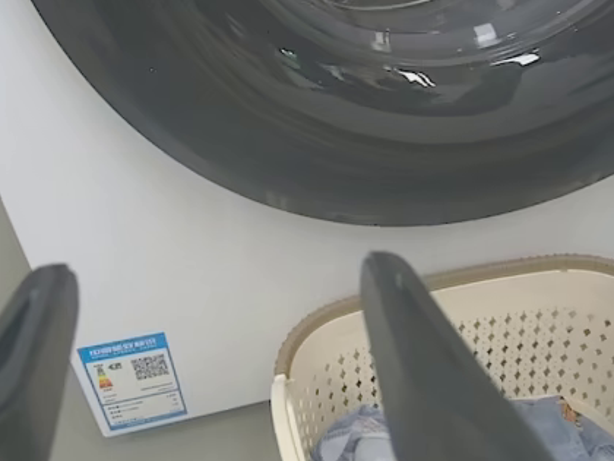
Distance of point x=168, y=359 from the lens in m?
about 0.559 m
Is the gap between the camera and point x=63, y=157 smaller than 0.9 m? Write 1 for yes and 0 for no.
1
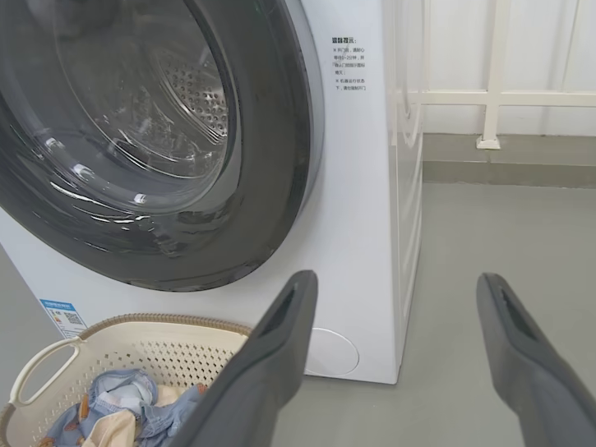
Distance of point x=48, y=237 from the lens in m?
about 0.586 m
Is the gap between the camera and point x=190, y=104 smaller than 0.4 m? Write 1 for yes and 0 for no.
0
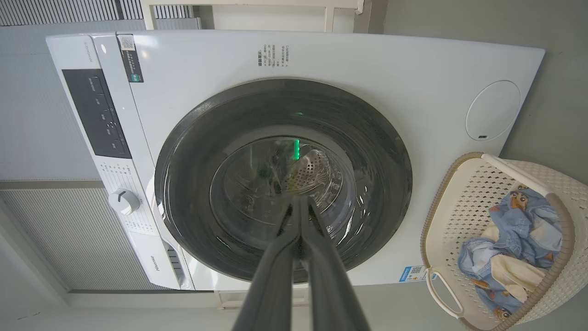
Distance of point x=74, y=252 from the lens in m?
about 1.466 m
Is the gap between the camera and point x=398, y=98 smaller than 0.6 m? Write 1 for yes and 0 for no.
1
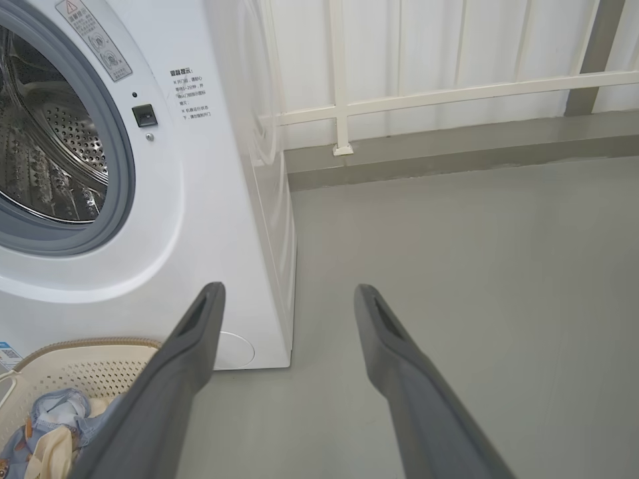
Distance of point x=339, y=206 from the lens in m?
about 1.047 m
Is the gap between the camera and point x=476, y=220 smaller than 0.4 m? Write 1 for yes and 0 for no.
0
